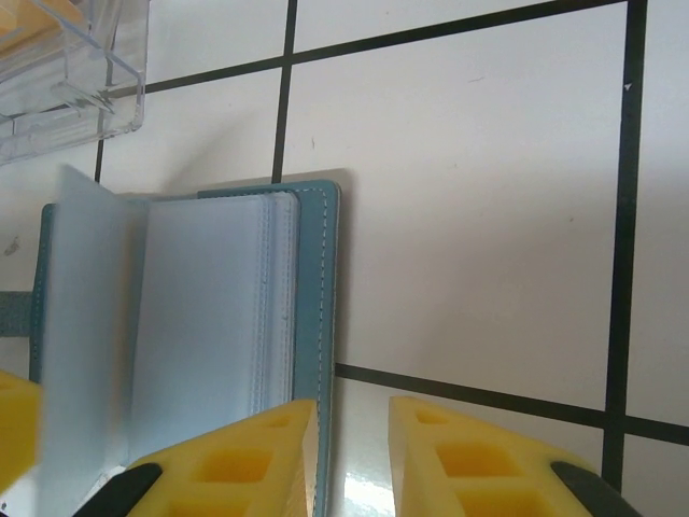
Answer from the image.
Operator: In the gripper's frame, what is the left/right and up/down move toward the slate-blue card holder near [318, 280]?
Robot: 0.4 inches left and 0.6 inches up to line up with the slate-blue card holder near [318, 280].
Operator: gripper pushed 3 inches where it points... still short of the slate-blue card holder near [318, 280]? Reply YES or NO.
Robot: NO
